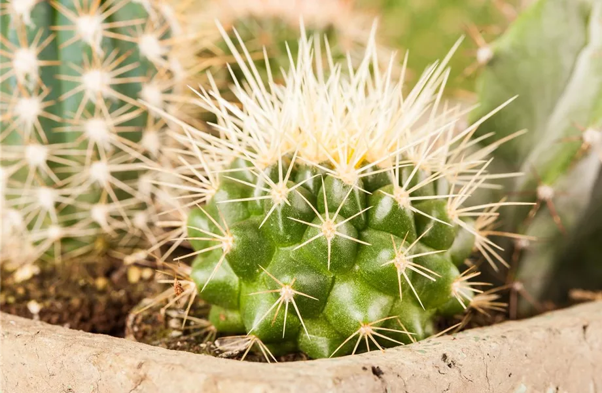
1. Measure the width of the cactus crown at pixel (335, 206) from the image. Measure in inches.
2.2 in
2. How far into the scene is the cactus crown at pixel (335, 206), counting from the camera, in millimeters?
154 mm
